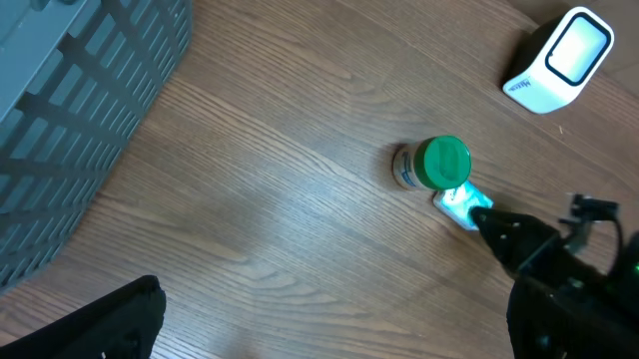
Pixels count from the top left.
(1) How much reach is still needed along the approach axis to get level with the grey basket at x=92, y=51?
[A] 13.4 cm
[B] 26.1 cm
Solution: [A] 13.4 cm
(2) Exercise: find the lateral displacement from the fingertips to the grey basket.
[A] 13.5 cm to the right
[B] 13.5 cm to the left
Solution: [B] 13.5 cm to the left
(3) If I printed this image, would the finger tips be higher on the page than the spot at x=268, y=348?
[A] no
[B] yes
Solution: [B] yes
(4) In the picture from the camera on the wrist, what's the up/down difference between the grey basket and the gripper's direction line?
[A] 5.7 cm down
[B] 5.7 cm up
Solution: [B] 5.7 cm up
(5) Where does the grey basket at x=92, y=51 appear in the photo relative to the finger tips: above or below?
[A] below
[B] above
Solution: [B] above
